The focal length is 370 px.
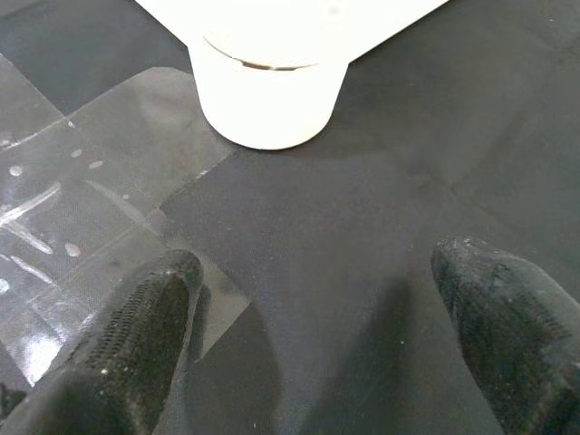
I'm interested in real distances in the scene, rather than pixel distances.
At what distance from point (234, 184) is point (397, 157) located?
0.071 meters

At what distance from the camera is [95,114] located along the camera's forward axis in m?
0.148

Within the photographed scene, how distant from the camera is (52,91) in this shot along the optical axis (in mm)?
152

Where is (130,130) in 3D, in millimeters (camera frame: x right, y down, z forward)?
(-65, -35, 147)

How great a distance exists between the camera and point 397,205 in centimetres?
14.7

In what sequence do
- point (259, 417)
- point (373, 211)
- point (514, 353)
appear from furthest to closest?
1. point (373, 211)
2. point (259, 417)
3. point (514, 353)

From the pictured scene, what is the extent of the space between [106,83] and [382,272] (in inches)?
5.45

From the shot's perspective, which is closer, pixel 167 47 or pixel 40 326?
pixel 40 326

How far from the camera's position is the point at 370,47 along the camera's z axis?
177 millimetres

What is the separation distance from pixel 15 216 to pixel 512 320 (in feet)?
0.479

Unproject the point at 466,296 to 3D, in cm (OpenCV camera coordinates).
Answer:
(3.8, 1.7, 8.0)

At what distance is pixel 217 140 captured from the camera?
15.0 centimetres

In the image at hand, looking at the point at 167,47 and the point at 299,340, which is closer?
the point at 299,340

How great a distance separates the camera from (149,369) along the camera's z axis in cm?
6.9

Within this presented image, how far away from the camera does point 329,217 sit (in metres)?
0.140

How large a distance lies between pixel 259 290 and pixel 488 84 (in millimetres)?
162

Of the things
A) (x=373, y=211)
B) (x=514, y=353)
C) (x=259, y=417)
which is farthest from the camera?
(x=373, y=211)

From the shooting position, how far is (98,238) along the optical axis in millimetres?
123

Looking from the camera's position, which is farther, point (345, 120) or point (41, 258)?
point (345, 120)

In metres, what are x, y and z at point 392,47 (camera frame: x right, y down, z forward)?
(0.053, -0.090, 0.193)

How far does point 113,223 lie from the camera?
0.416 ft

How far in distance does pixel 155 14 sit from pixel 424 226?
15.9cm

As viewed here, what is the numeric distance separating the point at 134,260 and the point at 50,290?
2.5cm
